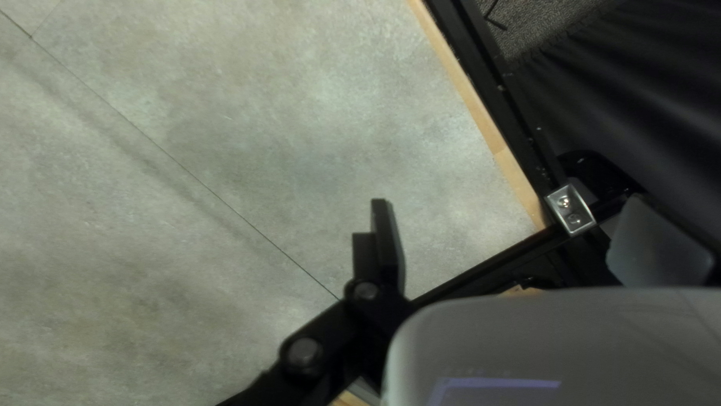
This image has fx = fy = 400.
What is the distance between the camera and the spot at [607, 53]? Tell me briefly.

Looks like 83.8cm.

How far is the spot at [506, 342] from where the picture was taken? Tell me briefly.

Roughly 7.2cm from the viewpoint.

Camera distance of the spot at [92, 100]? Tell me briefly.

Close to 23.0cm.

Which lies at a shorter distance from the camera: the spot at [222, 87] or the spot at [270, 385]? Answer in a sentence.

The spot at [270, 385] is nearer the lens.

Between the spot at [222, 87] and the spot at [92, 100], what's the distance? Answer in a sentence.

It's about 7.4cm.

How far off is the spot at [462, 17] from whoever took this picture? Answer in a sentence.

I'd say 21.9cm.

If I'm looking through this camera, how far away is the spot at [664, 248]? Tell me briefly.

Maybe 12.7cm.

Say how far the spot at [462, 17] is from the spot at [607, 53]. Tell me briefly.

80.1cm

